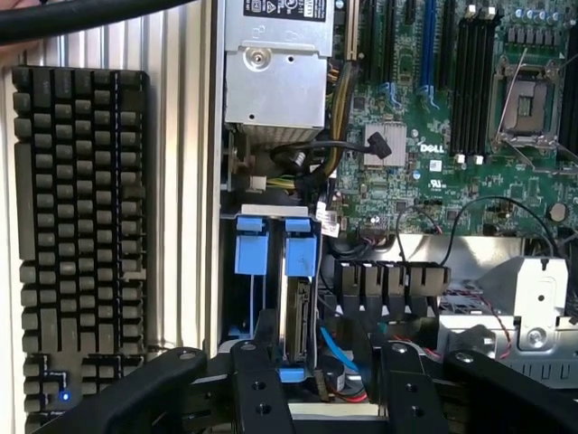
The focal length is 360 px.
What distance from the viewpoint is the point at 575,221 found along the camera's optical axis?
1.320ft

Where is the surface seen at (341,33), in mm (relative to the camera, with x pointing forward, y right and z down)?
(361, 54, -192)

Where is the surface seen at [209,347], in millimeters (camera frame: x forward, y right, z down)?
(229, -51, 82)

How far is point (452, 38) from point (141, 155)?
1.127 feet

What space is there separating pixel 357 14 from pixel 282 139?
6.75 inches

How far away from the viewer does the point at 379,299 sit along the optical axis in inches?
12.32

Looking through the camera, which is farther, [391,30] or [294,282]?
[391,30]

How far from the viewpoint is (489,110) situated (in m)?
0.380

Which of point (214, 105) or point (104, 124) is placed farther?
point (104, 124)

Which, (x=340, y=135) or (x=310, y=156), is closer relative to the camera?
(x=340, y=135)

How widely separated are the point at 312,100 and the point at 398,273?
0.173 metres

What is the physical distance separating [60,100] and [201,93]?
13.6cm

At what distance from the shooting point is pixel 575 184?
39.9cm

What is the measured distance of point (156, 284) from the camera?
1.275ft

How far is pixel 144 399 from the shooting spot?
8.6 cm

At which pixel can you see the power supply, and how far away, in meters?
(275,81), 0.219 meters

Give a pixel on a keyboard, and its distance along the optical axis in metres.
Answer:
(81, 227), 0.350 metres

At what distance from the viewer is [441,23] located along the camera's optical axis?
36.7cm

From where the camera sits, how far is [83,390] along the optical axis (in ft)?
1.205

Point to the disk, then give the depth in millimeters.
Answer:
(296, 307), 250 millimeters
